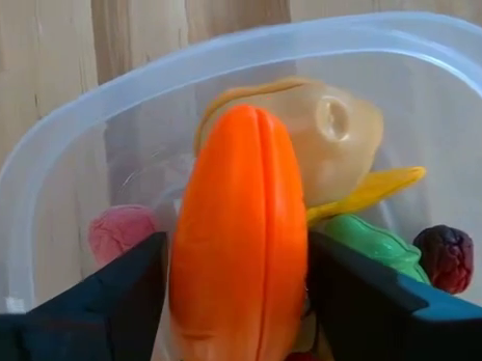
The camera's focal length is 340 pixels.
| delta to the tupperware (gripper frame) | 61 millimetres to the left, then 12 millimetres up, then 63 millimetres forward |
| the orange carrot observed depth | 78 millimetres |
